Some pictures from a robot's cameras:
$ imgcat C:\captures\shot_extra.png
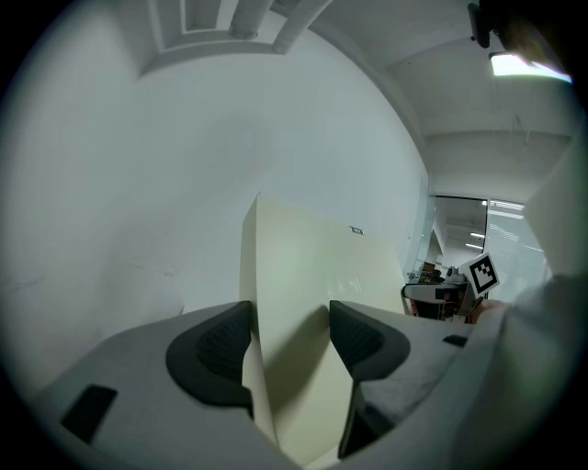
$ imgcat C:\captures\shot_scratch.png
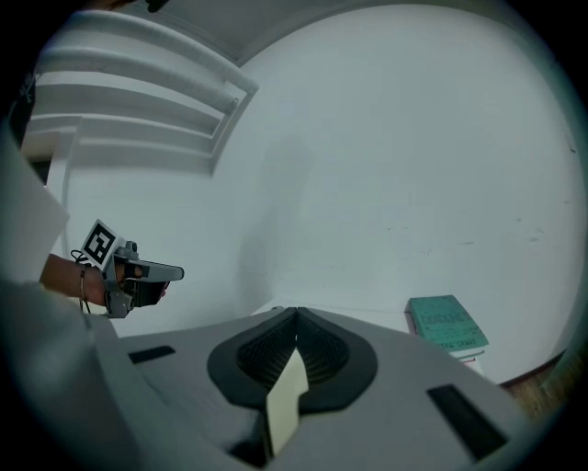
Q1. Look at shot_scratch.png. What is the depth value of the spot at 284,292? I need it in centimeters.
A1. roughly 68.2 cm

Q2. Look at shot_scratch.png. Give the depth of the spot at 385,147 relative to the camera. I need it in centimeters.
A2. roughly 38.5 cm

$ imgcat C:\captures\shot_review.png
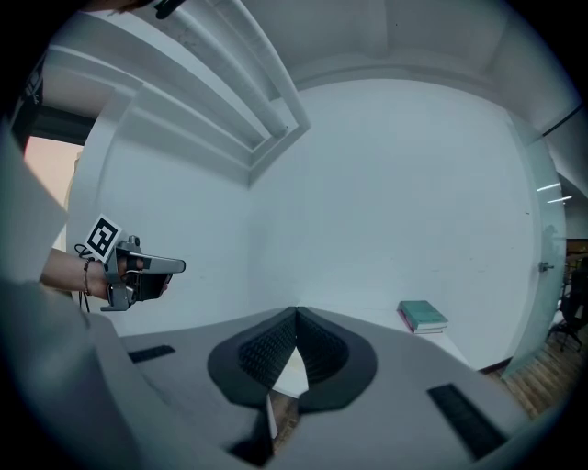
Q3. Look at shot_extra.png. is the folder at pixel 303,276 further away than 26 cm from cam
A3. no

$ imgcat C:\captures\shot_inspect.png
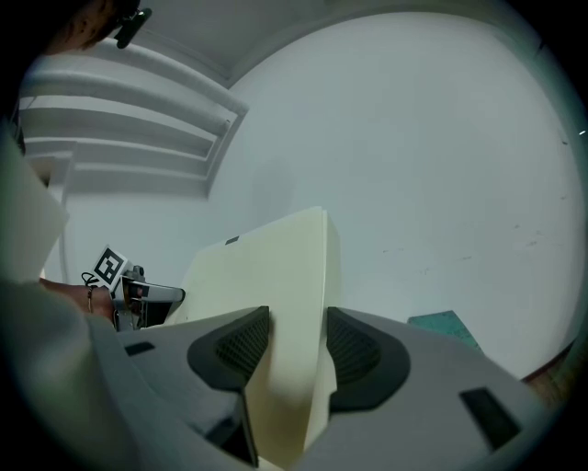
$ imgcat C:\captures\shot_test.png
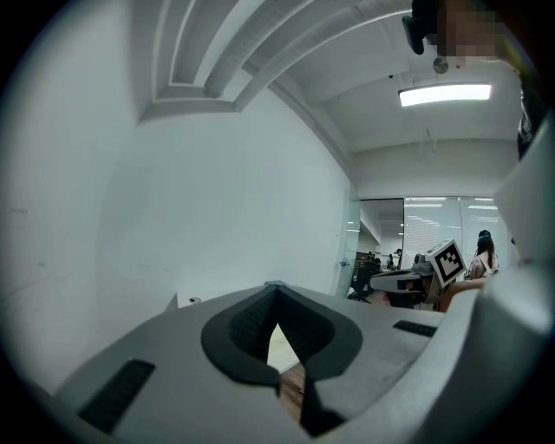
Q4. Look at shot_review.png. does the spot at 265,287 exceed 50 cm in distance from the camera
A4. yes

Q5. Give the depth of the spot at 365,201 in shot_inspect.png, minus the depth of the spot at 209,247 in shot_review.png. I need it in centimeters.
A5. -37.1 cm

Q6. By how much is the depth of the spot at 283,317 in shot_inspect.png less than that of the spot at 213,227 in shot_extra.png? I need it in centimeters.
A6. 35.0 cm

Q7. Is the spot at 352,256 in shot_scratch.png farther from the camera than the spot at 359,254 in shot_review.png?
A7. no

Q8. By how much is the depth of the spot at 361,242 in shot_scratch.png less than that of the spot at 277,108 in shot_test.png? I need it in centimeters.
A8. 56.8 cm

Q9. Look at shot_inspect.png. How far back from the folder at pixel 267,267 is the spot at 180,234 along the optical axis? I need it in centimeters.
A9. roughly 63.3 cm

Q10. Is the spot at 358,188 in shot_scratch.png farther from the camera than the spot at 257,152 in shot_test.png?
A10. no

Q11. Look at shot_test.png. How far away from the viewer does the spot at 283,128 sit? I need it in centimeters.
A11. roughly 110.6 cm

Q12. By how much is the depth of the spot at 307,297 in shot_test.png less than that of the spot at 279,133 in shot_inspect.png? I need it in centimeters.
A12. 49.5 cm

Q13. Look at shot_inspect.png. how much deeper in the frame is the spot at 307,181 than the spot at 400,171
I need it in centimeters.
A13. roughly 16.8 cm

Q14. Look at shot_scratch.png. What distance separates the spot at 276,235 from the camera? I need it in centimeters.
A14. roughly 66.0 cm

